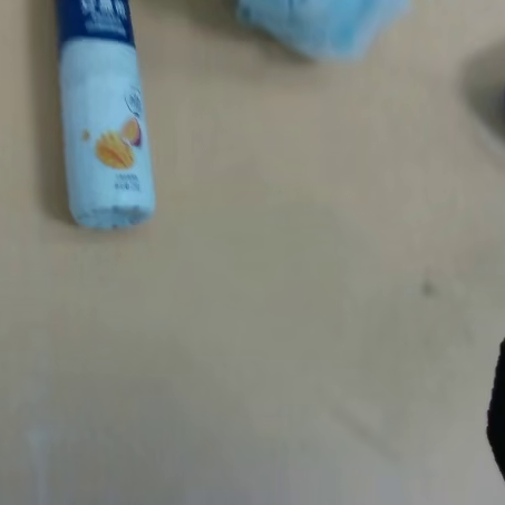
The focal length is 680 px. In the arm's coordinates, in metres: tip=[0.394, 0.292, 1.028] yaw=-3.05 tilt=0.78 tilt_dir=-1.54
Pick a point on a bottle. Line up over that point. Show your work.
Bottle: pixel (107, 132)
Where the gripper would land: (174, 468)
Offset right in the image ≈ -0.035 m
Offset up in the image ≈ 0.176 m
Image right, in the arm's axes = (cos(yaw), sin(yaw)) = (cos(-3.05), sin(-3.05)) = (-0.996, -0.091)
Image up, in the arm's axes = (-sin(yaw), cos(yaw)) = (0.091, -0.996)
Move = offset right · image right + offset up · image up = -0.035 · (-0.996, -0.091) + 0.176 · (0.091, -0.996) = (0.051, -0.172) m
Goal = tip + move = (0.394, 0.292) + (0.051, -0.172) = (0.445, 0.120) m
Length of the move = √(0.051² + (-0.172)²) = 0.179 m
Lined up before moving (within 0.02 m)? 0.179 ≥ 0.02, so no
